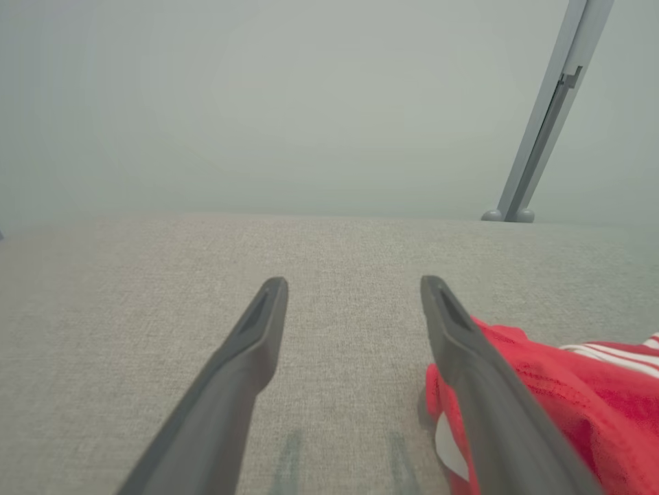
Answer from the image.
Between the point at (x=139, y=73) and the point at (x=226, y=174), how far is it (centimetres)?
18.5 centimetres
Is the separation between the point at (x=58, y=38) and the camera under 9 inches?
no
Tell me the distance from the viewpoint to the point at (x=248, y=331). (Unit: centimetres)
8.3 centimetres
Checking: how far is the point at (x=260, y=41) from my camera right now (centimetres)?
50.2 centimetres
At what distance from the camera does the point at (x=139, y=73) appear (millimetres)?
522 millimetres
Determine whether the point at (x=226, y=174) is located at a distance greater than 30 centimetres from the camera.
yes
